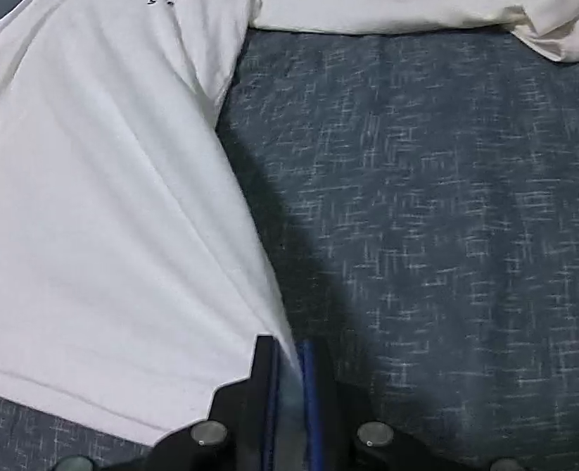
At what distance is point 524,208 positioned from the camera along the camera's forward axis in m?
0.216

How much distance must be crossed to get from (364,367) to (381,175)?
0.371 feet

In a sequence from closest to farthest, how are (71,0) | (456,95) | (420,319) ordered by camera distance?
(420,319) → (456,95) → (71,0)

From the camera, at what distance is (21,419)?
0.231 meters

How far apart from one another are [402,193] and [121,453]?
0.218 metres

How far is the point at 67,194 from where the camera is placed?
0.295 metres

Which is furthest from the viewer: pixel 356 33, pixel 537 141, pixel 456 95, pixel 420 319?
pixel 356 33

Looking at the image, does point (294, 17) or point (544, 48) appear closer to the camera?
point (544, 48)

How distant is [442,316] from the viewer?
7.94 inches

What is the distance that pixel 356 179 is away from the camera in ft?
0.837

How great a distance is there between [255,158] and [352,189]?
7.3cm

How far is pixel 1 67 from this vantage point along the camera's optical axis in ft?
1.456

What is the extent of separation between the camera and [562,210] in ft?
0.685

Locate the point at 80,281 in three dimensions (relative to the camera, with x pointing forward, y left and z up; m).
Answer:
(0.256, 0.135, -0.029)

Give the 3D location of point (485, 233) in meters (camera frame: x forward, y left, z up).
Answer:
(0.216, -0.104, 0.001)

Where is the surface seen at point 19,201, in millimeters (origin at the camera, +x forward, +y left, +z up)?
(311, 225, 29)

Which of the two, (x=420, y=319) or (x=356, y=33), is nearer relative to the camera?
(x=420, y=319)

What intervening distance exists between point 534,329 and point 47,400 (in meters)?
0.284

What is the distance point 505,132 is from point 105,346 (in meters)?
0.275

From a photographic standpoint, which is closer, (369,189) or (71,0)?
(369,189)

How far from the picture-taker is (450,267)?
0.698ft

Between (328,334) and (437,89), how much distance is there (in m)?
0.181

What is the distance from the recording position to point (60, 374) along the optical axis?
234mm
